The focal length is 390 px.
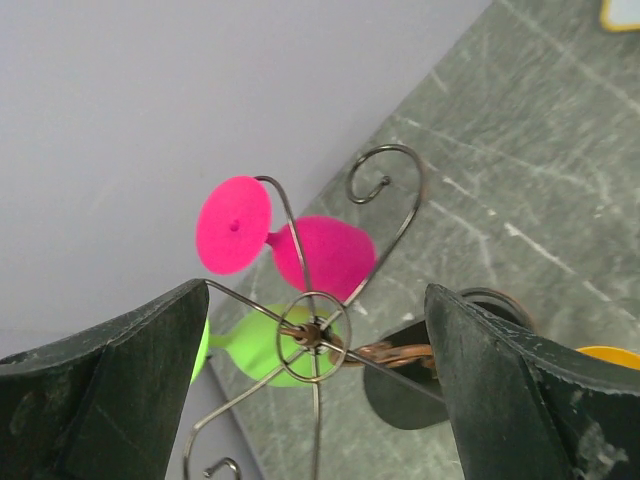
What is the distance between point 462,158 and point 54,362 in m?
0.577

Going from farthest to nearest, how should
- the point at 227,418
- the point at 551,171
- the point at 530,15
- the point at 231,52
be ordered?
the point at 227,418, the point at 530,15, the point at 551,171, the point at 231,52

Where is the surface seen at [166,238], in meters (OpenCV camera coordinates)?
(-0.226, -0.006, 0.580)

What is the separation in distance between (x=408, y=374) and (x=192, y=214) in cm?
37.5

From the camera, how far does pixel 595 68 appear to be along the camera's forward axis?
1.656ft

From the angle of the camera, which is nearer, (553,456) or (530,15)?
(553,456)

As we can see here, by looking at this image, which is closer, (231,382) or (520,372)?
(520,372)

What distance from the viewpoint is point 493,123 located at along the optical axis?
559 millimetres

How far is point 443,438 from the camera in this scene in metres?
0.475

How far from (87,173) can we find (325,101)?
332 mm

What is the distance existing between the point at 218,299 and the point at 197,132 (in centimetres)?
34.4

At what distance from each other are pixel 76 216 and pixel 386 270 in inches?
16.51

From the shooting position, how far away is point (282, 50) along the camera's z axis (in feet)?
1.607

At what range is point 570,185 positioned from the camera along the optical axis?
0.481 m

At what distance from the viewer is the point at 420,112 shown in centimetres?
63.1

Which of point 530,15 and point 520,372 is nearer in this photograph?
point 520,372

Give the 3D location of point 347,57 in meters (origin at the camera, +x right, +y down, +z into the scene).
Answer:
(0.040, -0.260, 0.548)

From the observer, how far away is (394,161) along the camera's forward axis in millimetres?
629

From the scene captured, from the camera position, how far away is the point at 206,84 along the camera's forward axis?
466 mm

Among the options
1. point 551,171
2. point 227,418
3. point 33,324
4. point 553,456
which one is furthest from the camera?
point 227,418

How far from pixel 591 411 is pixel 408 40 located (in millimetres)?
626

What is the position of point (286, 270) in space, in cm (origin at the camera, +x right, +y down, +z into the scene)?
(-2.8, 2.4, 34.2)

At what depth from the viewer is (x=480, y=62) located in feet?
1.962
